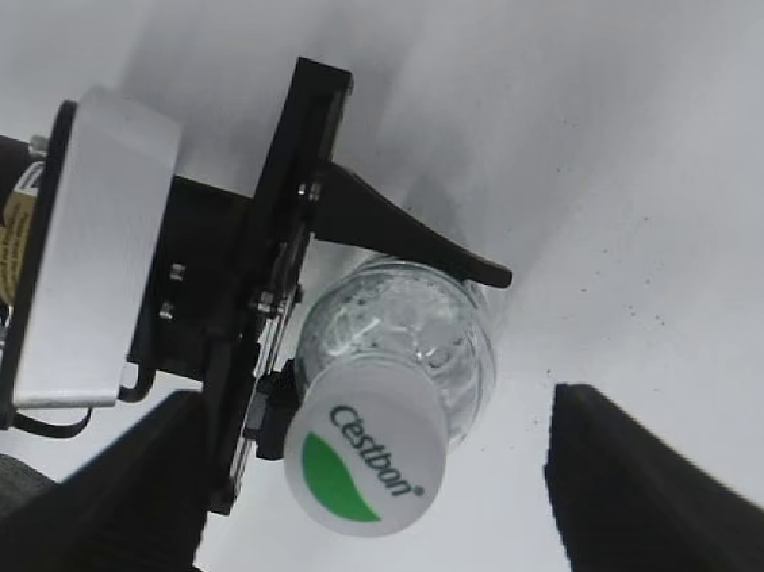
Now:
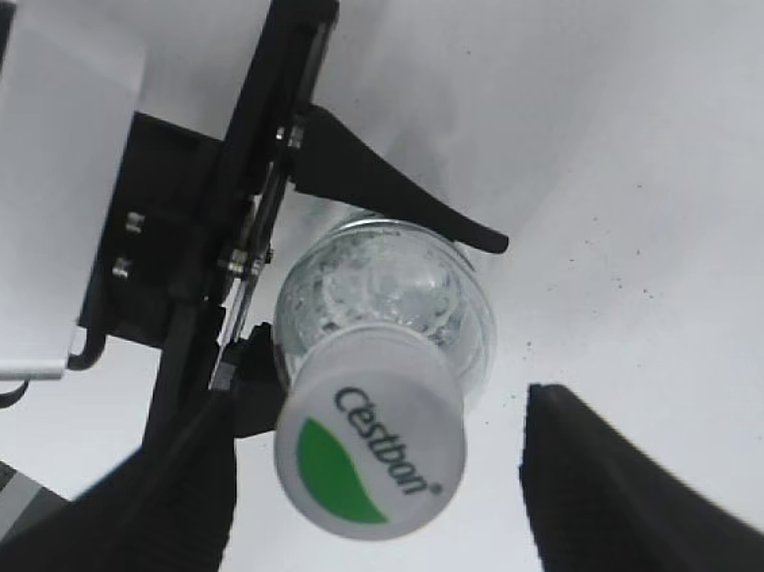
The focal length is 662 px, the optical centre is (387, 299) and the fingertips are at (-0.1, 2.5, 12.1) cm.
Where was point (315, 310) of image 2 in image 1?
[329, 341]
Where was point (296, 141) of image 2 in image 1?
[316, 195]
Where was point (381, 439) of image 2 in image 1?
[370, 449]
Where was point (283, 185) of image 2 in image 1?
[307, 233]
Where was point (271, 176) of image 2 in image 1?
[295, 226]
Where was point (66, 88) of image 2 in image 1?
[116, 167]
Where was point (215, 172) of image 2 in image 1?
[245, 226]
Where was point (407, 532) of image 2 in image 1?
[398, 529]
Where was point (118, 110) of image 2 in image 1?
[156, 180]
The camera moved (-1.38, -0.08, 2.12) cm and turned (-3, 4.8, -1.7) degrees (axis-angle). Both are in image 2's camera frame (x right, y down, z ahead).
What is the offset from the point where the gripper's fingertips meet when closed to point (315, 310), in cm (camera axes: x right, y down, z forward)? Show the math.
In image 1: (329, 341)
Lens distortion: small
With the camera's turn undone = (329, 341) rotated by (3, -4.8, 1.7) degrees = (272, 304)
Parallax in x = 272 - 315 = -43 px
Pixels from centre = 272 - 387 = -115 px
Depth = (focal length × move right - pixels from centre × move ahead) / parallax = (662 × (-1.38) - (-115) × 2.12) / (-43) = (-913.56 - (-243.8)) / (-43) = -669.76 / (-43) = 15.6 cm
Right of the camera = (x - centre x) × depth / focal length = (315 - 387) × 15.6 / 662 = -1.7 cm
Down from the camera = (y - centre y) × depth / focal length = (310 - 299) × 15.6 / 662 = 0.3 cm
Offset = (right, down, depth) - fingertips = (-1.7, 0.3, 15.6) - (-0.1, 2.5, 12.1) = (-1.6, -2.2, 3.5) cm
Would closing now pinch that exact spot? no
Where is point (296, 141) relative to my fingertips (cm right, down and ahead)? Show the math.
In image 1: (316, 195)
Lens distortion: small
With the camera's turn undone = (316, 195) rotated by (3, -4.8, 1.7) degrees = (262, 155)
Parallax in x = 262 - 296 = -34 px
Pixels from centre = 262 - 387 = -125 px
Depth = (focal length × move right - pixels from centre × move ahead) / parallax = (662 × (-1.38) - (-125) × 2.12) / (-34) = (-913.56 - (-265)) / (-34) = -648.56 / (-34) = 19.1 cm
Right of the camera = (x - centre x) × depth / focal length = (296 - 387) × 19.1 / 662 = -2.6 cm
Down from the camera = (y - centre y) × depth / focal length = (141 - 299) × 19.1 / 662 = -4.6 cm
Offset = (right, down, depth) - fingertips = (-2.6, -4.6, 19.1) - (-0.1, 2.5, 12.1) = (-2.5, -7.1, 7.0) cm
Would closing now pinch that exact spot? no
